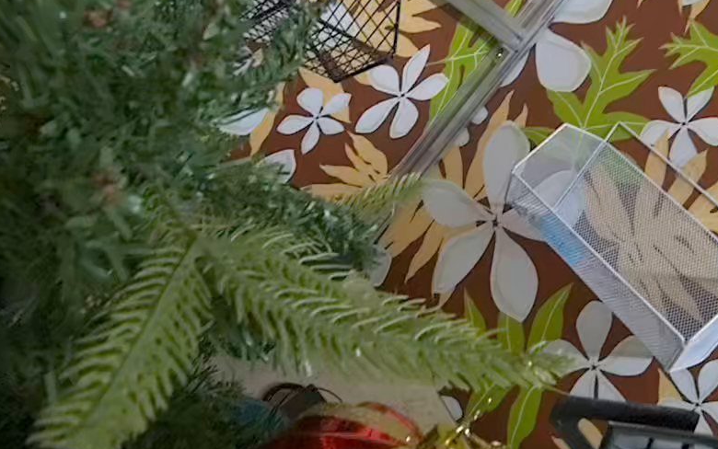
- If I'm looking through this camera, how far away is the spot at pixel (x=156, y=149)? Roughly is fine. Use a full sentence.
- The z-distance from the camera to the spot at pixel (x=156, y=149) is 18 cm.
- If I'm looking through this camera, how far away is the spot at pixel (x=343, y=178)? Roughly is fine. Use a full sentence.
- The z-distance from the camera to the spot at pixel (x=343, y=178) is 91 cm.
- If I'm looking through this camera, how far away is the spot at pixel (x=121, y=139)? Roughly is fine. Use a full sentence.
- The z-distance from the camera to the spot at pixel (x=121, y=139) is 17 cm.
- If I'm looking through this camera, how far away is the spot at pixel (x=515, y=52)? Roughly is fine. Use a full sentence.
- The z-distance from the camera to the spot at pixel (x=515, y=52) is 85 cm.
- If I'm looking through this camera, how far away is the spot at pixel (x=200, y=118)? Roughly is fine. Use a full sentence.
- The z-distance from the camera to the spot at pixel (x=200, y=118) is 17 cm.
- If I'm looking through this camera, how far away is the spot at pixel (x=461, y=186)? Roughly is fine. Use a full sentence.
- The z-distance from the camera to the spot at pixel (x=461, y=186) is 91 cm.
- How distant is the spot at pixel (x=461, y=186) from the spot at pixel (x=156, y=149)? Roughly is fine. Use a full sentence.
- The distance separating the spot at pixel (x=156, y=149) and the spot at pixel (x=461, y=186) is roughly 77 cm.
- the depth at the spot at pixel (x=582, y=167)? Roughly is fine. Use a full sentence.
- As far as I can tell, the spot at pixel (x=582, y=167) is 77 cm from the camera.
